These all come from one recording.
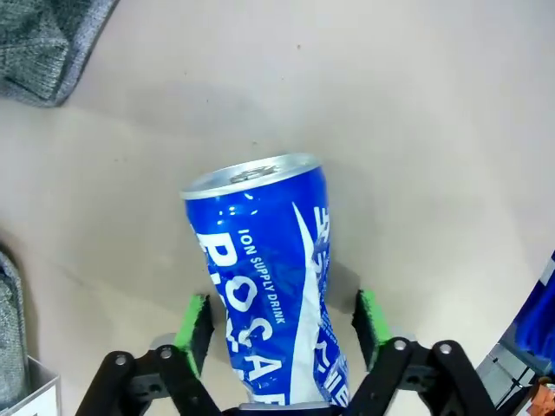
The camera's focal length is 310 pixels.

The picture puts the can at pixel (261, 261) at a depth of 9.5 cm.
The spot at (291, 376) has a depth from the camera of 11.5 cm.
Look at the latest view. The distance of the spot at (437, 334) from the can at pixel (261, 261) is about 14.4 cm.
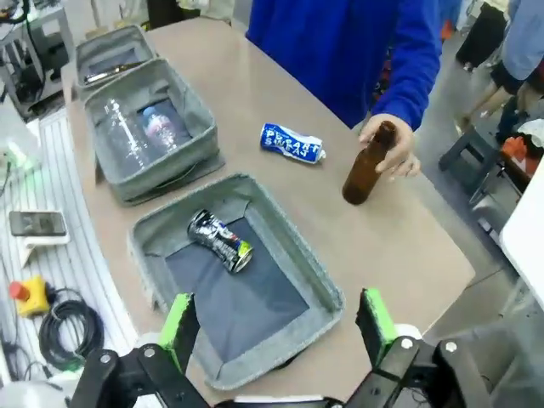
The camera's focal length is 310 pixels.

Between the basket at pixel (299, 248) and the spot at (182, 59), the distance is 69.3 cm.
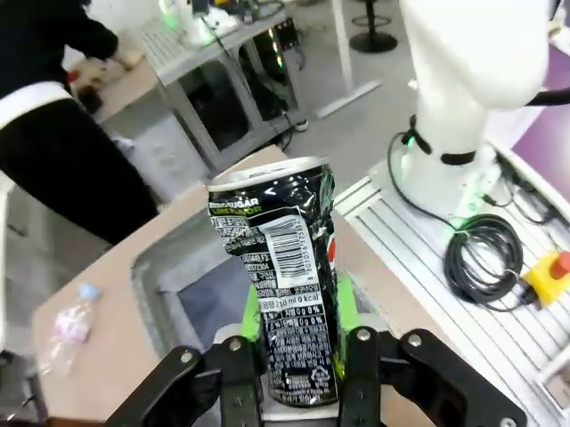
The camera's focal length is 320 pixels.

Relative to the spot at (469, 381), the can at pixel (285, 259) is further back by 3.9 cm.
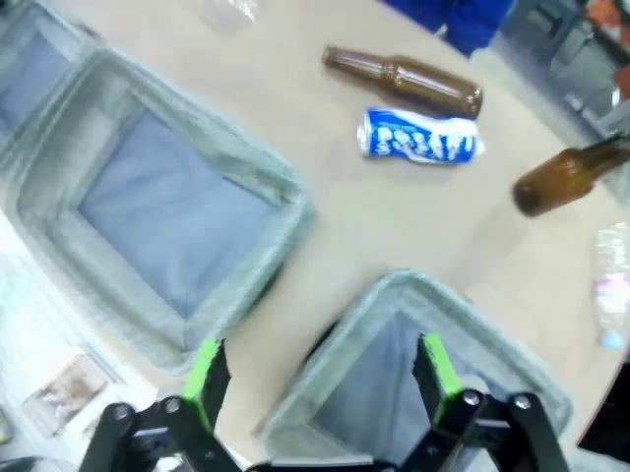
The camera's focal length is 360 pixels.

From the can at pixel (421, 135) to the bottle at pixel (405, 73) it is 8.1 cm.
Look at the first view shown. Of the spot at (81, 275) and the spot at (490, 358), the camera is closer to the spot at (81, 275).
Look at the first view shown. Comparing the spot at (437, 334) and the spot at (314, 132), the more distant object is the spot at (437, 334).
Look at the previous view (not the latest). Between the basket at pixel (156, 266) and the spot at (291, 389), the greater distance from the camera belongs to the basket at pixel (156, 266).
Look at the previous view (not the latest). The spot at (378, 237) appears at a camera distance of 56.9 cm.
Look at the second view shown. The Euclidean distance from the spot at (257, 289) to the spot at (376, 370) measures 41.5 cm.
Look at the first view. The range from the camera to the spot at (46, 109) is 12.0 cm.
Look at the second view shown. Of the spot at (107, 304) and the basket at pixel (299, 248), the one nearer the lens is the basket at pixel (299, 248).
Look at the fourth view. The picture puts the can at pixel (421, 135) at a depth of 35.7 cm.
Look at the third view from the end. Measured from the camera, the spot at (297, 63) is 79.0 cm away.
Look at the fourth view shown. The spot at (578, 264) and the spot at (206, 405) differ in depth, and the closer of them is the spot at (206, 405).
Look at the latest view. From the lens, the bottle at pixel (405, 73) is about 36.6 cm away.
